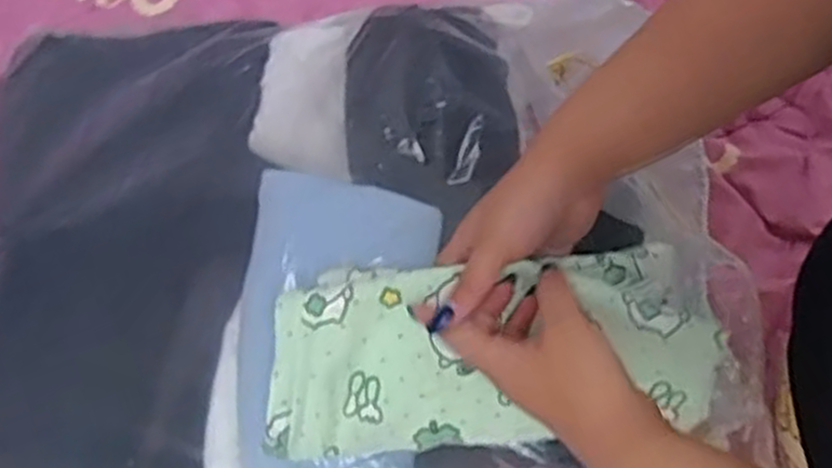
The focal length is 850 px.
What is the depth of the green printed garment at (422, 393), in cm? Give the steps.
Endpoints: (269, 376), (725, 342)
Physical size ~ 27.8 cm
Size in pixels = sqrt((725 - 269)**2 + (376 - 342)**2) = 457 px
Distance = focal length * physical size / size in pixels = 850 * 27.8 / 457 = 51.7 cm
